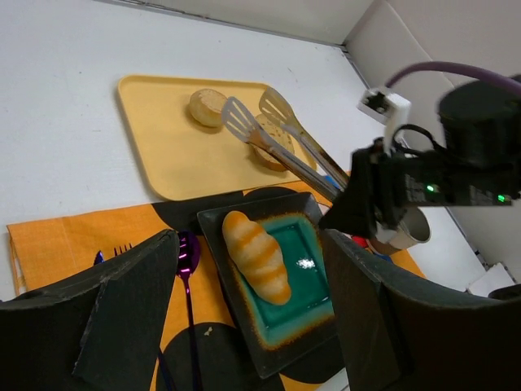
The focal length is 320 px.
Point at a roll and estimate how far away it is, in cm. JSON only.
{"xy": [256, 254], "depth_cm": 38.6}
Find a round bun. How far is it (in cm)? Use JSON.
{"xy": [207, 107], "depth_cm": 48.0}
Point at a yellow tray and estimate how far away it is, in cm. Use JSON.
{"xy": [163, 147], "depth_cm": 44.9}
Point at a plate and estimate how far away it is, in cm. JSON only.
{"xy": [313, 285], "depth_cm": 45.0}
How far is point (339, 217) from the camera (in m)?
0.38
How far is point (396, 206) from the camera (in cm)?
35.0
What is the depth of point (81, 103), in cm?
42.3
